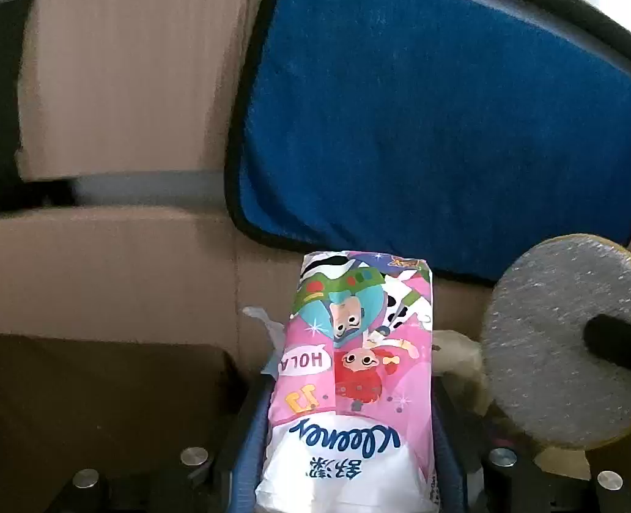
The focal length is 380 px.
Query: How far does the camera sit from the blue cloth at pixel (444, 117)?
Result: 20.6 cm
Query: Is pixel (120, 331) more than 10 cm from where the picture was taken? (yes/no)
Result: yes
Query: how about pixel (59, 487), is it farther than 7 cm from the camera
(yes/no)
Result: yes
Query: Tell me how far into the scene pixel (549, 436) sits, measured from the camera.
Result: 14.3 cm
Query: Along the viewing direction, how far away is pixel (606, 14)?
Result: 15.1 cm
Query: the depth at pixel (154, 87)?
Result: 18.7 cm
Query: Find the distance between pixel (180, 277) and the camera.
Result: 25.4 cm
